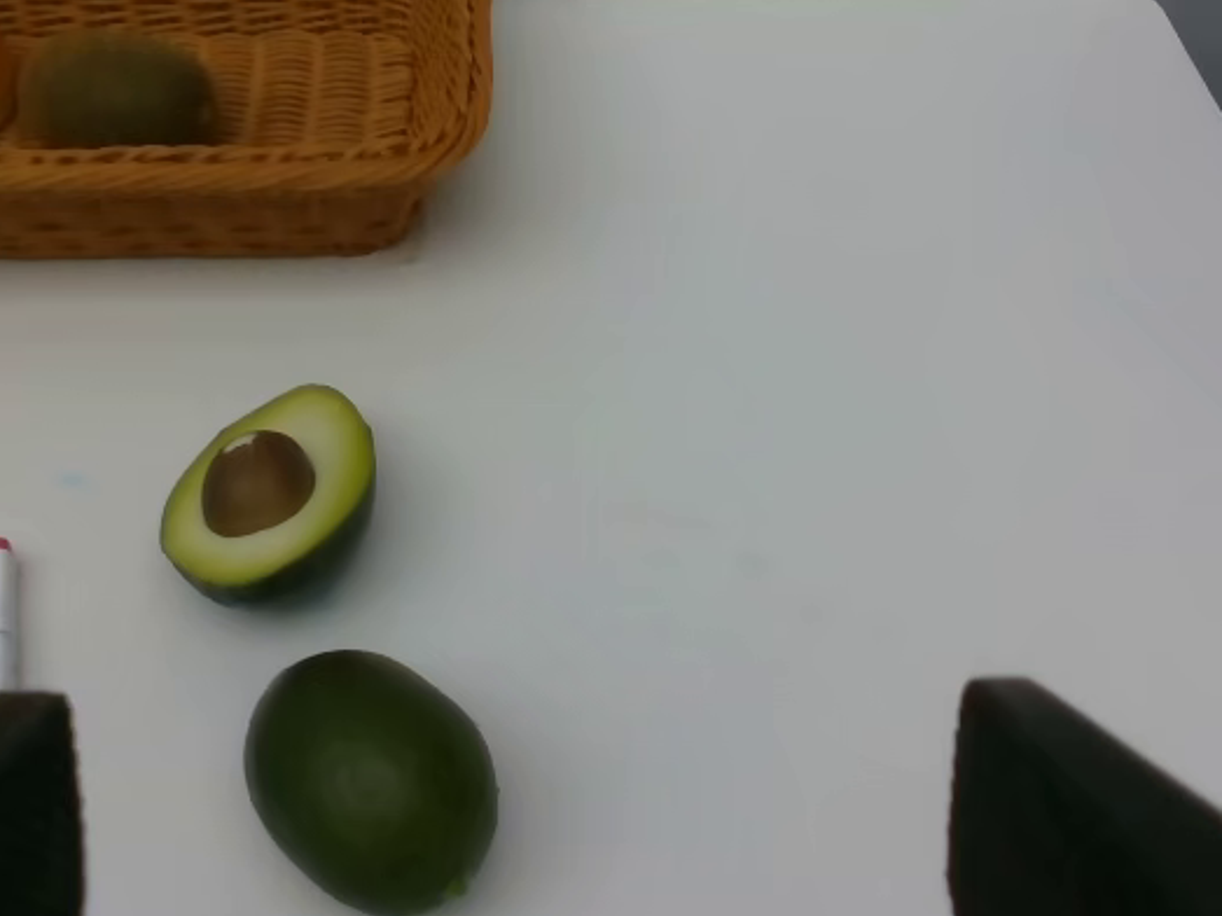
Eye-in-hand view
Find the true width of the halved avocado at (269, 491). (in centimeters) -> around 7.5 cm
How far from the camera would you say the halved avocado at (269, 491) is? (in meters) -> around 0.431 m
